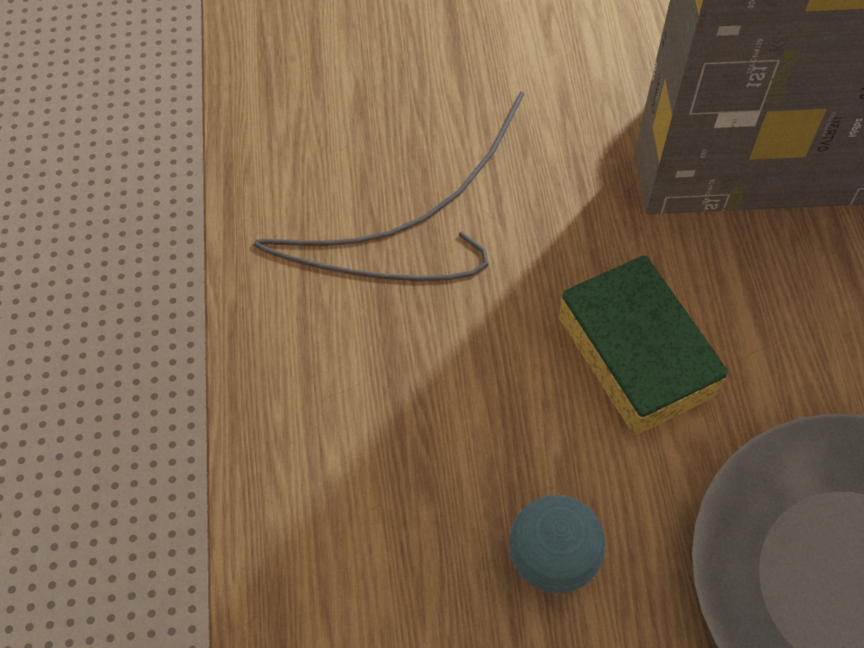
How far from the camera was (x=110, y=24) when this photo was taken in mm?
2183

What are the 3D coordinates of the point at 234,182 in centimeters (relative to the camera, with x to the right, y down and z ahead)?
(-14.5, -10.4, 83.1)

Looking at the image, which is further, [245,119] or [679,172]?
[245,119]

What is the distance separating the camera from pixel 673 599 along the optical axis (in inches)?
26.62

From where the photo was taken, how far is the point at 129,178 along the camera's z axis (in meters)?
2.002

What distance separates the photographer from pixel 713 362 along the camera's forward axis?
2.346 feet

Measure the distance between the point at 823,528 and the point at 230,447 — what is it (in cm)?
37.5

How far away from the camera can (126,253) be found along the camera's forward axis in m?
1.925

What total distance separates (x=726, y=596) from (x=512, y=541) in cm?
13.0

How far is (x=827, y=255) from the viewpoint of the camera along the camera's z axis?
2.605 ft

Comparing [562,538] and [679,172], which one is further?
[679,172]

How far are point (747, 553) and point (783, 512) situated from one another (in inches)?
1.48

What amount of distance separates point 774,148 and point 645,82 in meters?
0.154

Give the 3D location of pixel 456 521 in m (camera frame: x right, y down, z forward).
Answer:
(0.015, 0.122, 0.702)

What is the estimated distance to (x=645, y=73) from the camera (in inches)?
34.55

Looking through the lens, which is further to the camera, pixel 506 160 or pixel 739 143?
pixel 506 160

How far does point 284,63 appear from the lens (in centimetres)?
88.7

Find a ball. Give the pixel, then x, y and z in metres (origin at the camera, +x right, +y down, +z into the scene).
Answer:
(557, 544), at (0.071, 0.124, 0.637)
